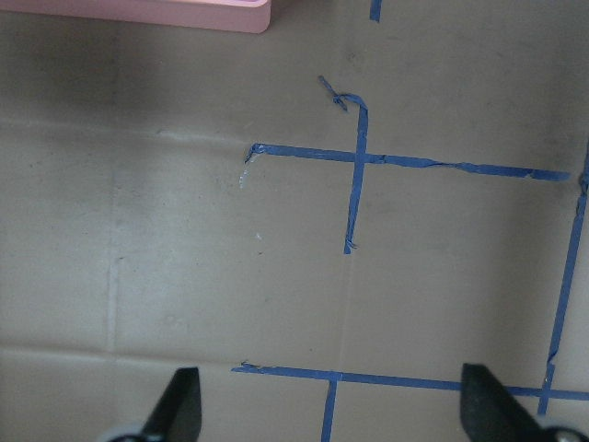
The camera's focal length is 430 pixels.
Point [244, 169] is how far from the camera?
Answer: 44.7 centimetres
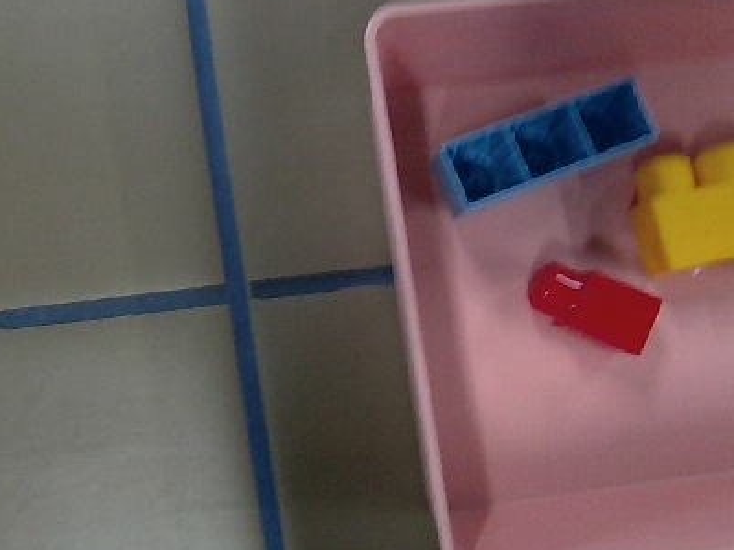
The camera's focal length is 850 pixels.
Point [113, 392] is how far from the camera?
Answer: 42.7 centimetres
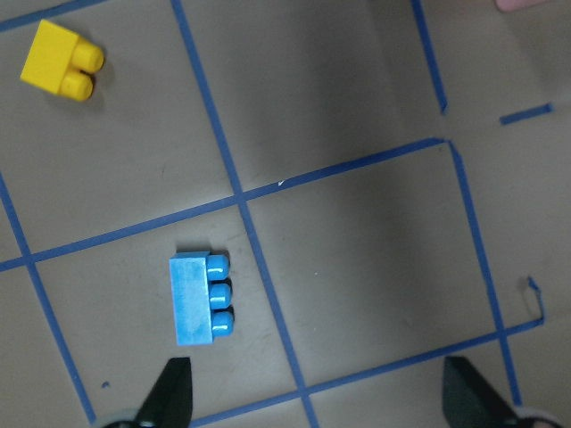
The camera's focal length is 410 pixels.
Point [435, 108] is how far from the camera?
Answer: 44.6 centimetres
